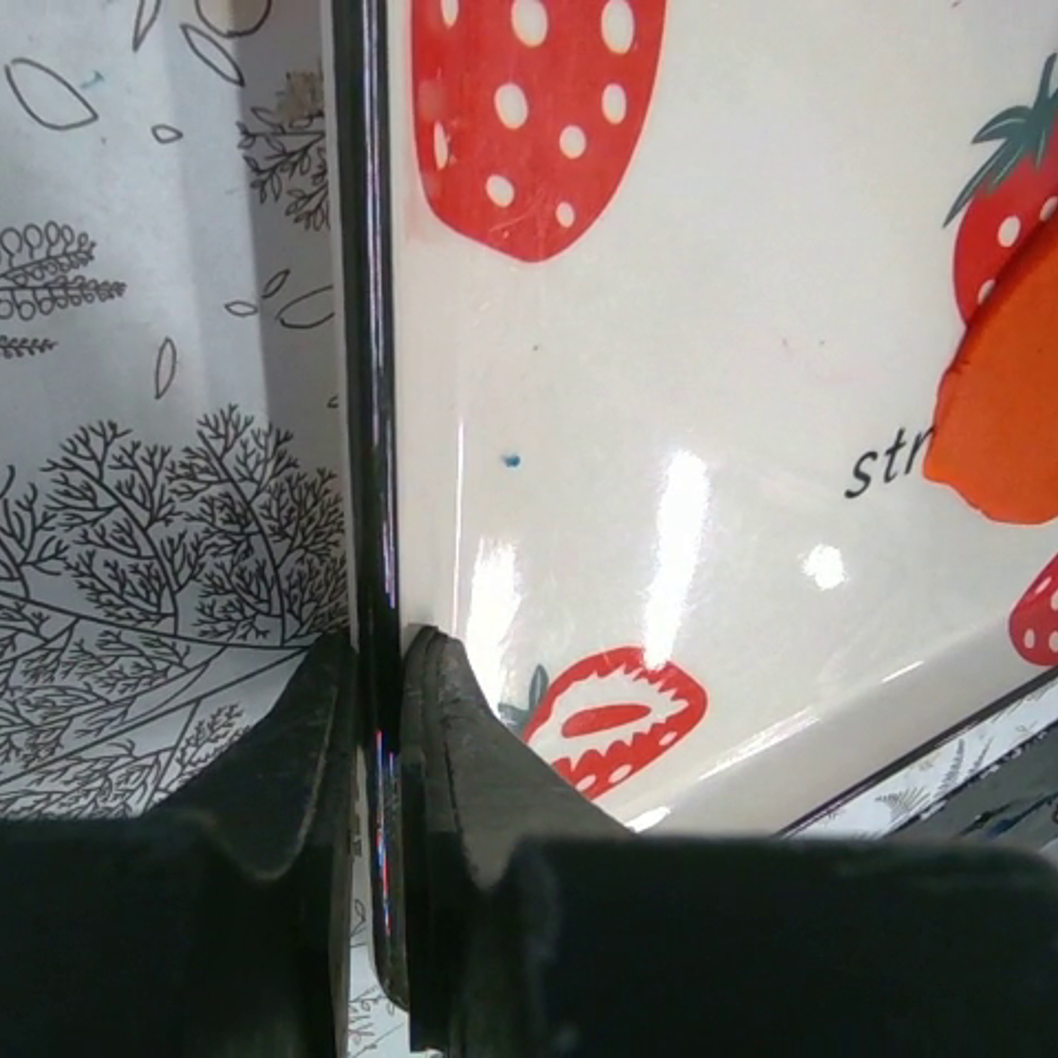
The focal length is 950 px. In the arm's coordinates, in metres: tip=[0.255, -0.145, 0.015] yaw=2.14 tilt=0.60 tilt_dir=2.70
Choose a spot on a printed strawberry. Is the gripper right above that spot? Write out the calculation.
Printed strawberry: at (534, 67)
Spot straight below the gripper: (374, 638)
Gap right in the image: about 0.022 m
Gap up in the image: about 0.082 m
Image right, in the arm's axes = (cos(yaw), sin(yaw)) = (cos(2.14), sin(2.14)) = (-0.539, 0.842)
Image up, in the arm's axes = (-sin(yaw), cos(yaw)) = (-0.842, -0.539)
Move = gap right * image right + gap up * image up = 0.022 * (-0.539, 0.842) + 0.082 * (-0.842, -0.539) = (-0.081, -0.026) m
New position = tip + move = (0.255, -0.145) + (-0.081, -0.026) = (0.174, -0.171) m
Length of the move = sqrt((-0.081)^2 + (-0.026)^2) = 0.085 m
Lined up (within 0.02 m)? 0.085 >= 0.02, so no
